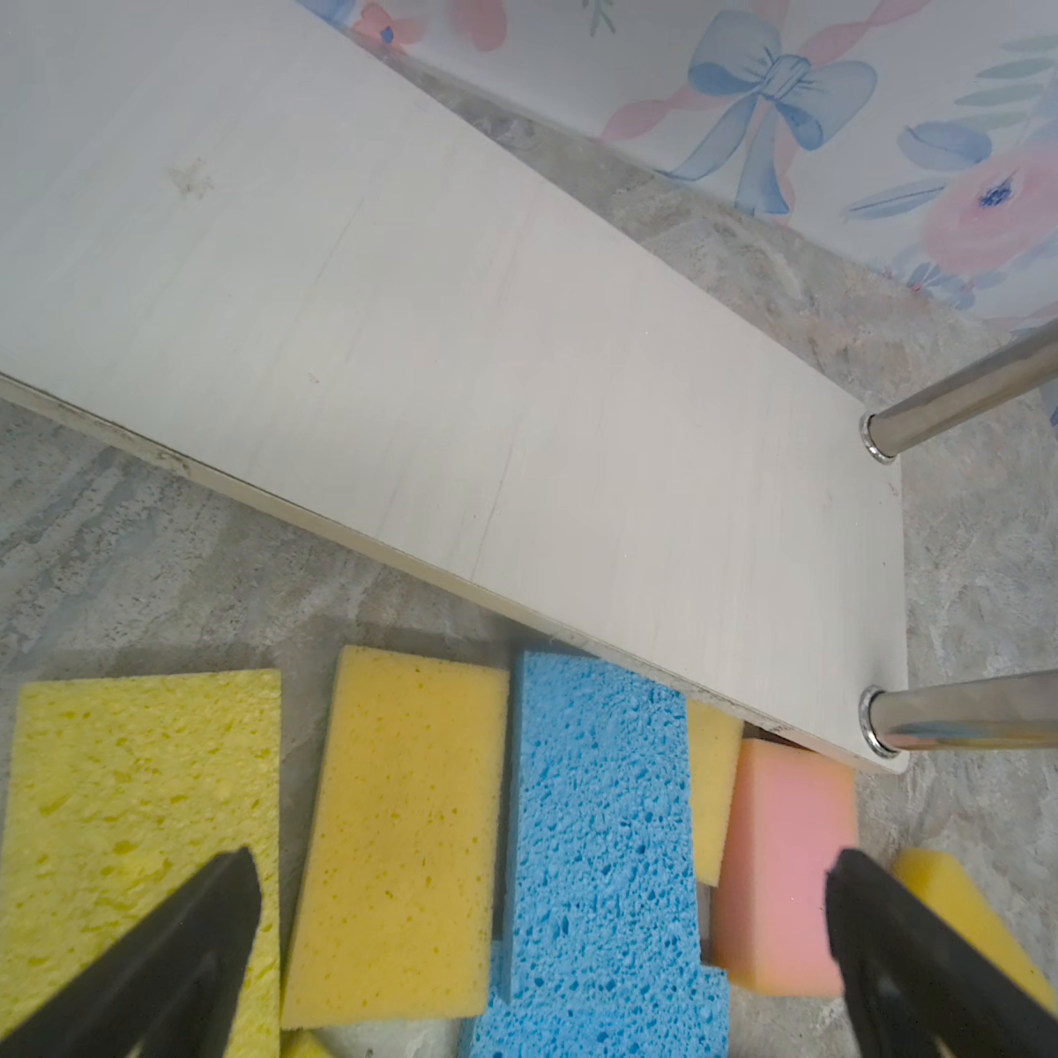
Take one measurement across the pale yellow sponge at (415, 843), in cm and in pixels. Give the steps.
Actual span ≈ 6.8 cm
Edge pixels: (312, 836), (495, 850)
Apparent span = √((495 − 312)² + (850 − 836)²) = 184 px
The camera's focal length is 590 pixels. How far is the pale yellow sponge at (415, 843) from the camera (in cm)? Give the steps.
Depth = focal length × actual span ÷ apparent span = 590 × 6.8 ÷ 184 = 21.8 cm
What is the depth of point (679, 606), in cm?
25.0
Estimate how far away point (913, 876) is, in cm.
33.5
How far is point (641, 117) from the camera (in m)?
0.440
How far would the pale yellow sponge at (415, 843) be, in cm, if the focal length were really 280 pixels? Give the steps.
Depth = focal length × actual span ÷ apparent span = 280 × 6.8 ÷ 184 = 10.3 cm
